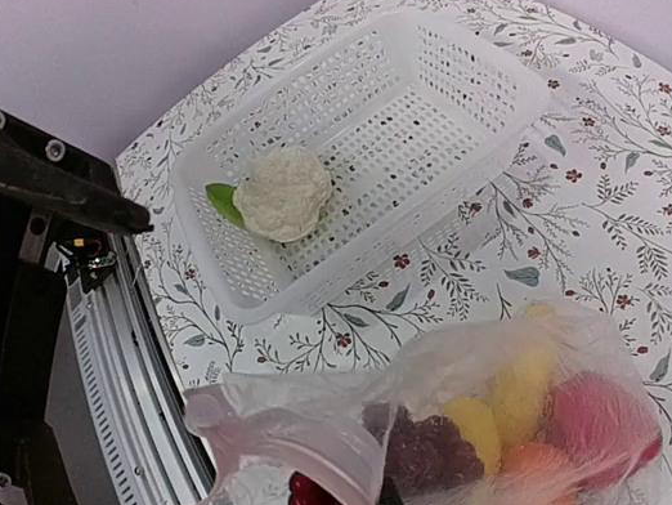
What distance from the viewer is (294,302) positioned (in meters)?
0.333

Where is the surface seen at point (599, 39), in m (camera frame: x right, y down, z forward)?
(0.348, -0.291, 0.468)

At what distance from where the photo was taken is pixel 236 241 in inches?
18.08

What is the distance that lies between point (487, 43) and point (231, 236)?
0.331 m

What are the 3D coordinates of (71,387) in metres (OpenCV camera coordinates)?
(-0.384, 0.188, 0.534)

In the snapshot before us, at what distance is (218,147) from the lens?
490 millimetres

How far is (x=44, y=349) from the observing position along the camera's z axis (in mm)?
121

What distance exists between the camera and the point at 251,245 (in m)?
0.481

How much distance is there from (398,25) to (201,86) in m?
0.430

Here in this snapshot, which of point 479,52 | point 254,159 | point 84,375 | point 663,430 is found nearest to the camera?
point 663,430

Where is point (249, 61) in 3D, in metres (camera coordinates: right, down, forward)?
(-0.159, -0.343, 0.731)

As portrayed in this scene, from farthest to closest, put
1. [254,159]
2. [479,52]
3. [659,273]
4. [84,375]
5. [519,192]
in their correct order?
1. [84,375]
2. [254,159]
3. [519,192]
4. [479,52]
5. [659,273]

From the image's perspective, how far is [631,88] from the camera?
41.6 cm

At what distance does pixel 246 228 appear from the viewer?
48.6cm

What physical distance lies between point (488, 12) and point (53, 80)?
0.740m

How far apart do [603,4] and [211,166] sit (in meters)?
0.553

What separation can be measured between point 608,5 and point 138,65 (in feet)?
2.557

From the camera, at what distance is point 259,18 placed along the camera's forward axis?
785 mm

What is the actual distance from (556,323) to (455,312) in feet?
0.306

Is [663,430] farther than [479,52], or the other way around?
[479,52]

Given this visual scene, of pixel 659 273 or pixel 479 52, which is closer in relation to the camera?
pixel 659 273

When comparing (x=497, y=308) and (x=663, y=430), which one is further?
(x=497, y=308)

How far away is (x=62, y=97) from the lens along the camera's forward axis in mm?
669
